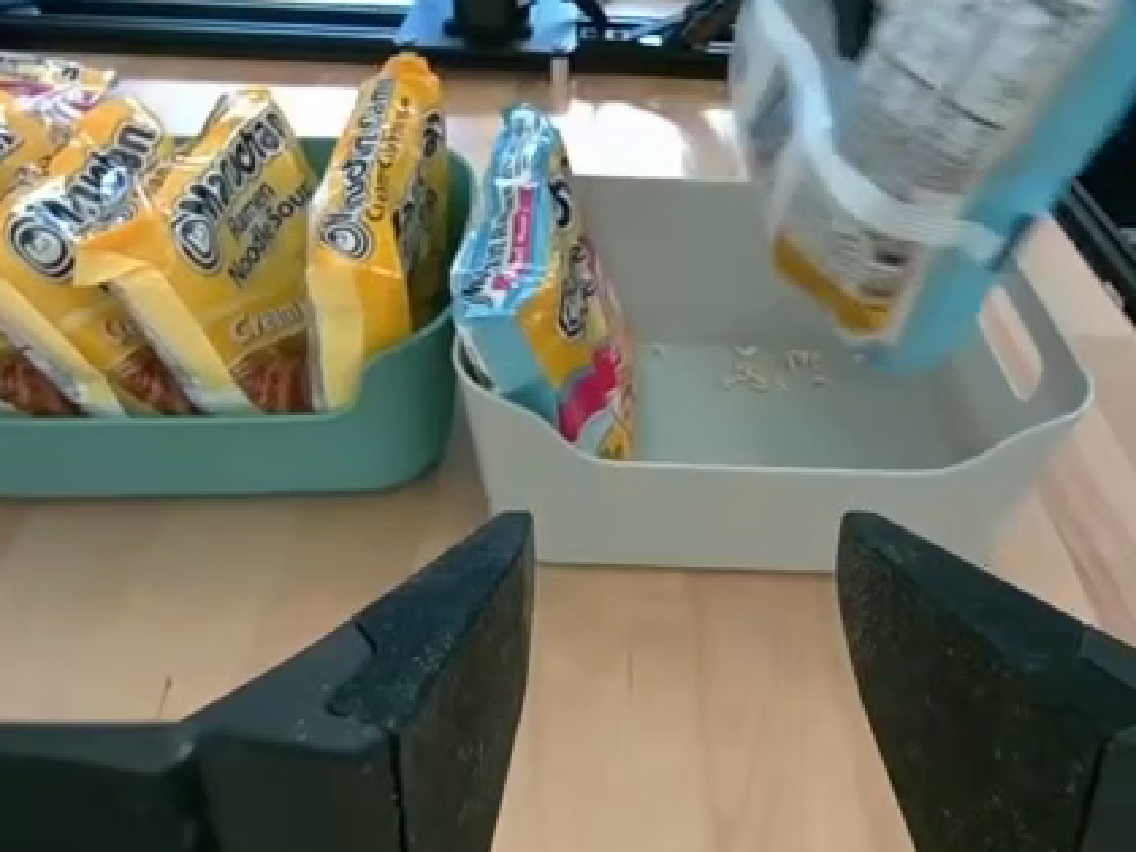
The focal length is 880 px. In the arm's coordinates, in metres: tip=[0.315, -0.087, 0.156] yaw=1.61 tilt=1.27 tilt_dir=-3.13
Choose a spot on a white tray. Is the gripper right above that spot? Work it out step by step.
White tray: pixel (917, 449)
Where the gripper would land: below the image
Gap right in the image ~ 0.131 m
Gap up in the image ~ 0.198 m
Image right, in the arm's axes = (cos(yaw), sin(yaw)) = (cos(1.61), sin(1.61)) = (-0.039, 0.999)
Image up, in the arm's axes = (-sin(yaw), cos(yaw)) = (-0.999, -0.039)
Move = gap right * image right + gap up * image up = 0.131 * (-0.039, 0.999) + 0.198 * (-0.999, -0.039) = (-0.203, 0.123) m
Goal = tip + move = (0.315, -0.087) + (-0.203, 0.123) = (0.112, 0.036) m
Distance to move = sqrt((-0.203)**2 + 0.123**2) = 0.237 m
Lined up (within 0.02 m)? 0.237 >= 0.02, so no
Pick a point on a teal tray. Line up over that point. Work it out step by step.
Teal tray: pixel (134, 438)
Where the gripper would land: below the image
Gap right in the image ~ -0.155 m
Gap up in the image ~ 0.144 m
Image right, in the arm's axes = (cos(yaw), sin(yaw)) = (cos(1.61), sin(1.61)) = (-0.039, 0.999)
Image up, in the arm's axes = (-sin(yaw), cos(yaw)) = (-0.999, -0.039)
Move = gap right * image right + gap up * image up = -0.155 * (-0.039, 0.999) + 0.144 * (-0.999, -0.039) = (-0.138, -0.160) m
Goal = tip + move = (0.315, -0.087) + (-0.138, -0.160) = (0.177, -0.247) m
Distance to move = sqrt((-0.138)**2 + (-0.160)**2) = 0.211 m
Already lined up (within 0.02 m)? 0.211 >= 0.02, so no
